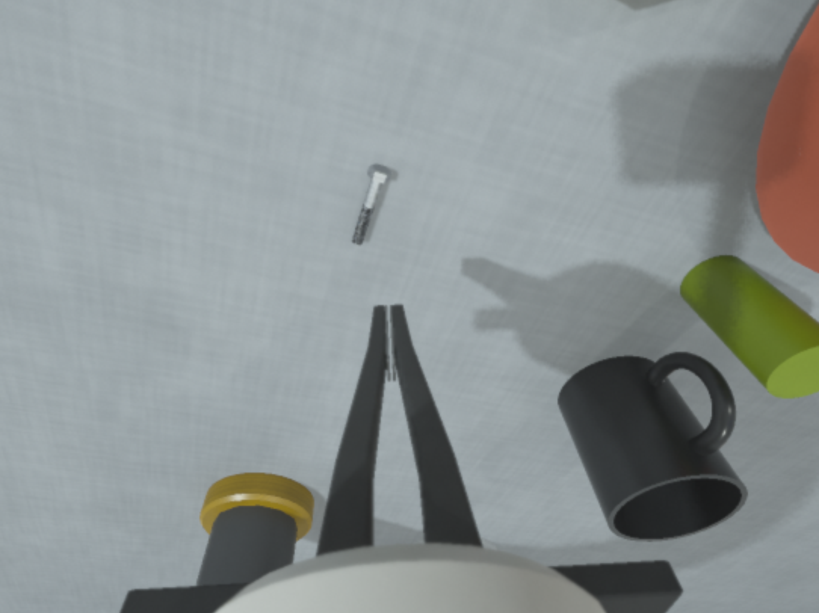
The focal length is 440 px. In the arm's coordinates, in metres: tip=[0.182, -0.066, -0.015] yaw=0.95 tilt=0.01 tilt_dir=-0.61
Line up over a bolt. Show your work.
Bolt: at (370, 200)
Going straight down, the gripper lands at: (384, 222)
Error right in the picture ≈ -0.006 m
Error up in the picture ≈ 0.017 m
Picture right, in the arm's axes = (cos(yaw), sin(yaw)) = (cos(0.95), sin(0.95)) = (0.582, 0.813)
Picture up, in the arm's axes = (-sin(yaw), cos(yaw)) = (-0.813, 0.582)
Move = error right × picture right + error up × picture up = -0.006 × (0.582, 0.813) + 0.017 × (-0.813, 0.582) = (-0.017, 0.005) m
Target = tip + move = (0.182, -0.066) + (-0.017, 0.005) = (0.165, -0.061) m
Length of the move = √((-0.017)² + 0.005²) = 0.018 m
Already lined up (within 0.02 m)? 0.018 < 0.02, so yes
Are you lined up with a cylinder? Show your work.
Cylinder: at (765, 328)
Going straight down, the gripper lands at: (384, 222)
Error right in the picture ≈ 0.172 m
Error up in the picture ≈ -0.034 m
Picture right, in the arm's axes = (cos(yaw), sin(yaw)) = (cos(0.95), sin(0.95)) = (0.582, 0.813)
Picture up, in the arm's axes = (-sin(yaw), cos(yaw)) = (-0.813, 0.582)
Move = error right × picture right + error up × picture up = 0.172 × (0.582, 0.813) + (-0.034) × (-0.813, 0.582) = (0.128, 0.120) m
Target = tip + move = (0.182, -0.066) + (0.128, 0.120) = (0.310, 0.054) m
Length of the move = √(0.128² + 0.120²) = 0.175 m
Lined up (within 0.02 m)? 0.175 ≥ 0.02, so no
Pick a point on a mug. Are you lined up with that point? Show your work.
Mug: at (653, 446)
Going straight down, the gripper lands at: (384, 222)
Error right in the picture ≈ 0.139 m
Error up in the picture ≈ -0.108 m
Picture right, in the arm's axes = (cos(yaw), sin(yaw)) = (cos(0.95), sin(0.95)) = (0.582, 0.813)
Picture up, in the arm's axes = (-sin(yaw), cos(yaw)) = (-0.813, 0.582)
Move = error right × picture right + error up × picture up = 0.139 × (0.582, 0.813) + (-0.108) × (-0.813, 0.582) = (0.169, 0.050) m
Target = tip + move = (0.182, -0.066) + (0.169, 0.050) = (0.351, -0.016) m
Length of the move = √(0.169² + 0.050²) = 0.176 m
Lined up (within 0.02 m)? 0.176 ≥ 0.02, so no
